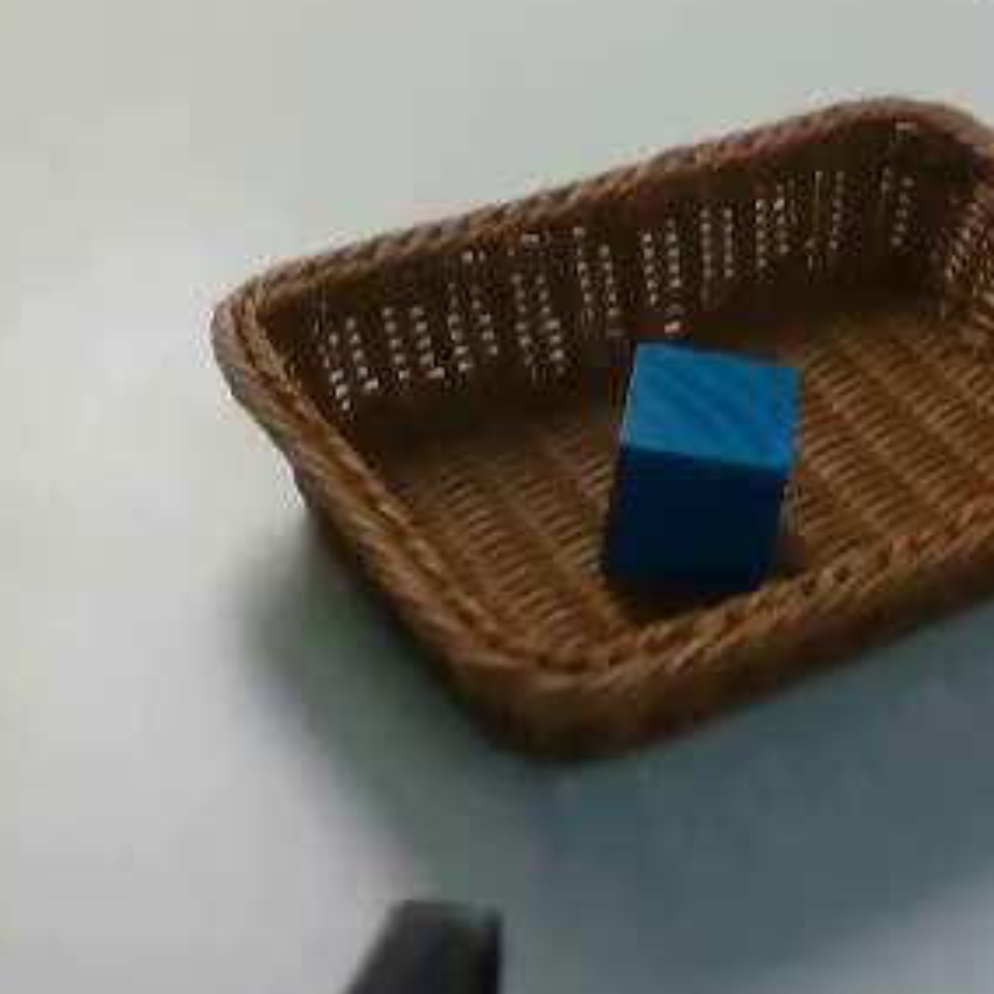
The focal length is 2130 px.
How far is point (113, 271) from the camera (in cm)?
74.9
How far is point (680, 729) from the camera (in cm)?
61.3
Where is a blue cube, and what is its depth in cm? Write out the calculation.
Location: (708, 421)
Edge pixels: (685, 589), (718, 354)
Span in the image = sqrt((718 - 685)^2 + (589 - 354)^2) = 237 px
Actual span ≈ 7.2 cm
Distance = focal length * actual span / span in the image = 2130 * 7.2 / 237 = 64.7 cm
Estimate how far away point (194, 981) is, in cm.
53.1
